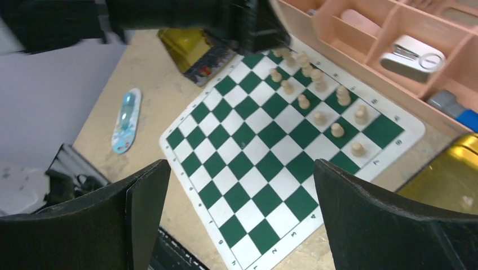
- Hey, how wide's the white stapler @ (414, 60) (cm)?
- roughly 5.6 centimetres
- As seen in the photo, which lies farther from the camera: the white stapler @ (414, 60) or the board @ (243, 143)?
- the board
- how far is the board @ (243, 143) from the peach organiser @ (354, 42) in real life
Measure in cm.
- roughly 22.9 centimetres
